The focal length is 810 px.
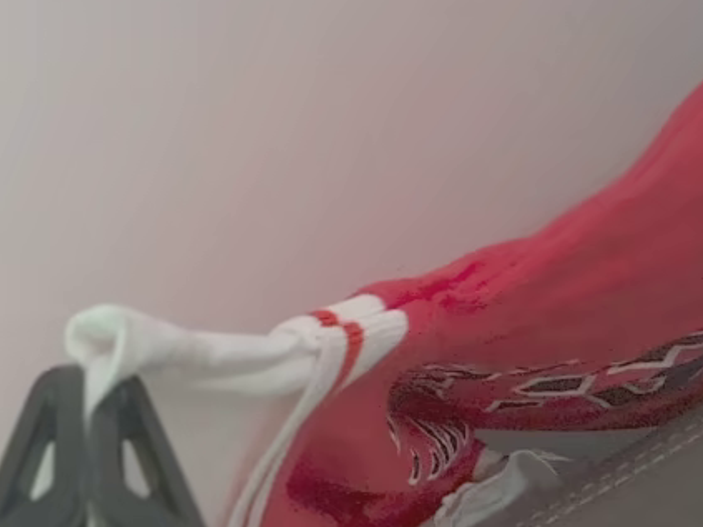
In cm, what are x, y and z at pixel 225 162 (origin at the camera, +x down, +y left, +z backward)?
(-3.6, 4.4, -29.0)

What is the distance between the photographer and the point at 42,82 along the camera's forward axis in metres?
0.239

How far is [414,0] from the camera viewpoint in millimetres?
297

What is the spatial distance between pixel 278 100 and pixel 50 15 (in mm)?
87

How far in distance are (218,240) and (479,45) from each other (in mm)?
116

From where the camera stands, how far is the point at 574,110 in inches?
14.46

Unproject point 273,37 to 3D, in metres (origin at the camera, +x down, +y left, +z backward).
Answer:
(-0.074, 0.026, -0.274)

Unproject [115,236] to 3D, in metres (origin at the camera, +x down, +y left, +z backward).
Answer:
(-0.010, 0.082, -0.281)

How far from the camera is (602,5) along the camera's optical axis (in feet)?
1.126

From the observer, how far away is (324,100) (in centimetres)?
29.9

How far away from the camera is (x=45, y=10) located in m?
0.228

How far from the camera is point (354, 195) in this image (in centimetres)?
33.1

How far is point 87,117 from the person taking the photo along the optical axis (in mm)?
253

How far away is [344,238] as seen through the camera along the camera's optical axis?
0.342 meters
